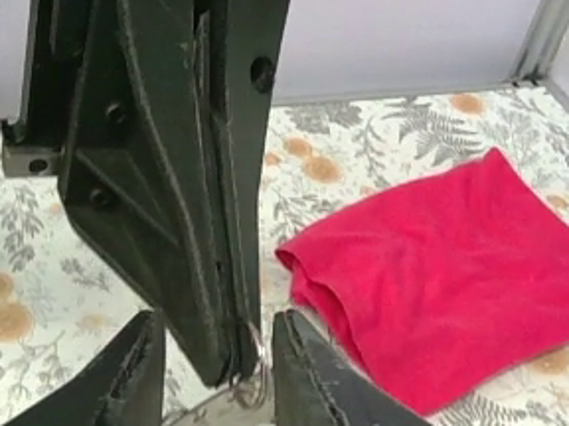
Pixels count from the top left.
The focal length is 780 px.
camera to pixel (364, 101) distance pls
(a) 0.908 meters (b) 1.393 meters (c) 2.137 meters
a
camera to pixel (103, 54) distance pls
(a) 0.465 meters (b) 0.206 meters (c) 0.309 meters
b
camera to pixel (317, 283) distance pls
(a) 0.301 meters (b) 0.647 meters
b
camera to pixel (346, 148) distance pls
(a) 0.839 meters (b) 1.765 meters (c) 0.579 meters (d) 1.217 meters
a
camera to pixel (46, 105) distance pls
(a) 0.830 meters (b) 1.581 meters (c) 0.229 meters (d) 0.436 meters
c
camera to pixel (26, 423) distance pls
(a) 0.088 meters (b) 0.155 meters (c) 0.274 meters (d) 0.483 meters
a
